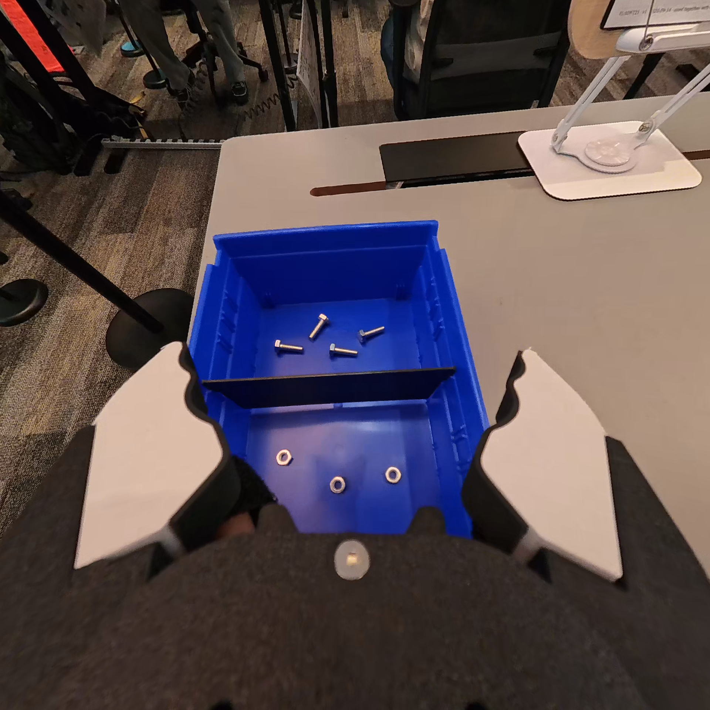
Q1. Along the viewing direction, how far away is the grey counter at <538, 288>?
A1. 36.3 cm

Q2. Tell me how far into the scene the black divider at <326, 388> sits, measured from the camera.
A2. 25.3 cm

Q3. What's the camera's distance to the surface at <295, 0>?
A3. 252.5 cm

